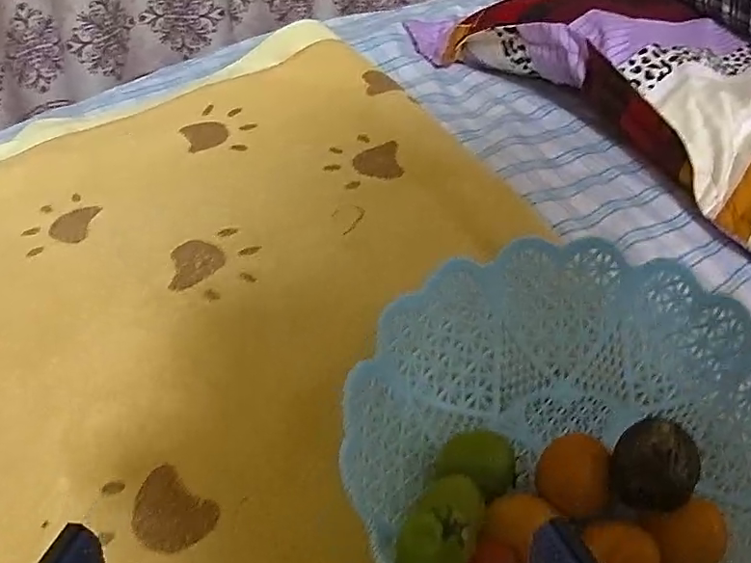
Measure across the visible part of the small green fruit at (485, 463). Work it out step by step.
True span ≈ 3.3 cm
Endpoints: (444, 443), (514, 477)
Apparent span = sqrt((514 - 444)^2 + (477 - 443)^2) = 78 px
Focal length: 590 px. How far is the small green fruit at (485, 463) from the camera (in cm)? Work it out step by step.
Distance from the camera = focal length * true span / apparent span = 590 * 3.3 / 78 = 25.0 cm
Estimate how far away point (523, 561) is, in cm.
20.8
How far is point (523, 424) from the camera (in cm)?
27.9
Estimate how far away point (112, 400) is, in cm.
30.1
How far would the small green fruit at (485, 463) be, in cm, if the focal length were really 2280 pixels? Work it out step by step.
Distance from the camera = focal length * true span / apparent span = 2280 * 3.3 / 78 = 96.5 cm
